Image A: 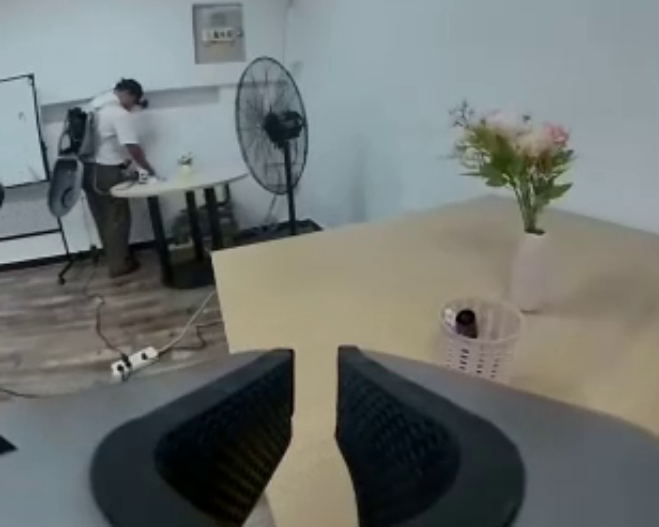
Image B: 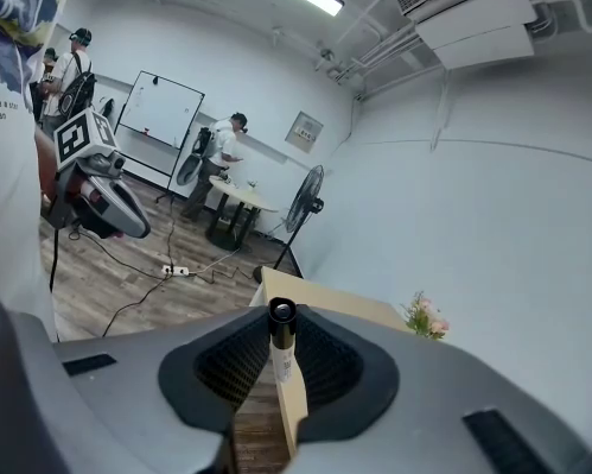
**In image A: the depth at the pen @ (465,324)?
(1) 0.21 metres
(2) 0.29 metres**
2

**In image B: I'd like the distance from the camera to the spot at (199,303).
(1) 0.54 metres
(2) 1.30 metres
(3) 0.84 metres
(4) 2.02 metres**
2

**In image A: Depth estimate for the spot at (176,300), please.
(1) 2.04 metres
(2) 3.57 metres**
1

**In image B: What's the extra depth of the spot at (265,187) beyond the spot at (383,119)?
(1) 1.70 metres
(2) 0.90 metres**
2

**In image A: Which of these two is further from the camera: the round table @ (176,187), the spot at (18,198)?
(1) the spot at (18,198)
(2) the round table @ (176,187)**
1

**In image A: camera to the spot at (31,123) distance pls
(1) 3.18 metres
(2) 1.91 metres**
2

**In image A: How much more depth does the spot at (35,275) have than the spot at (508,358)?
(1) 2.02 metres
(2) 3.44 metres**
1

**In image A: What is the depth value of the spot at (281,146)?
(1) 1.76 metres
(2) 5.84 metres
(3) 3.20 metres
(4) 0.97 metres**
1

